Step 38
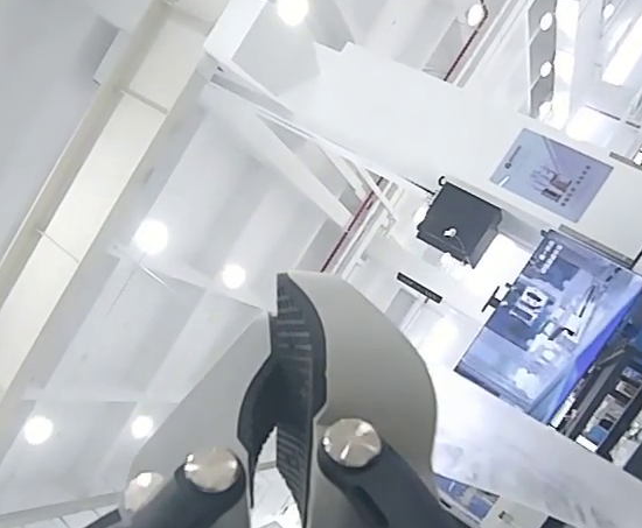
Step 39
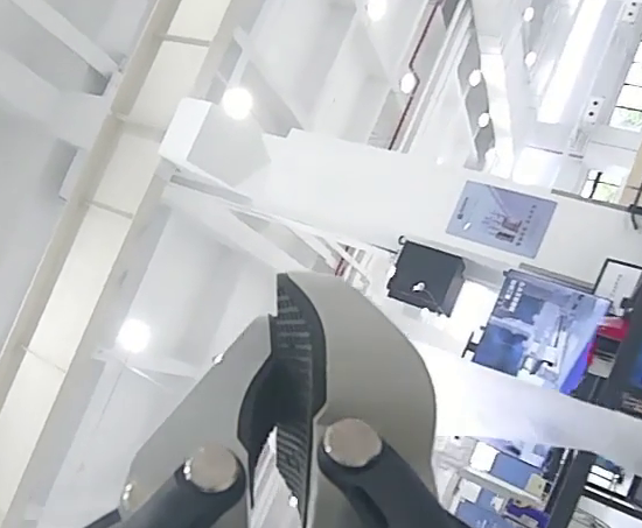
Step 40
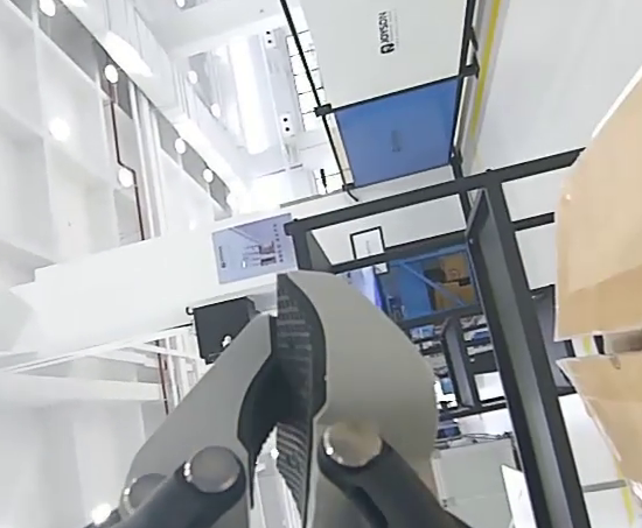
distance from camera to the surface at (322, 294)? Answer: Approx. 111 mm
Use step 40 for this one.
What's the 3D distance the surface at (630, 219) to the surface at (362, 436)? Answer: Approx. 266 mm
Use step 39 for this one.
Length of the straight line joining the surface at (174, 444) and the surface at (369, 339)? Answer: Approx. 39 mm
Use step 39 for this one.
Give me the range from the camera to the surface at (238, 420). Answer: Approx. 95 mm
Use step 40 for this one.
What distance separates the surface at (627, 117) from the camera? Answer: Approx. 298 mm
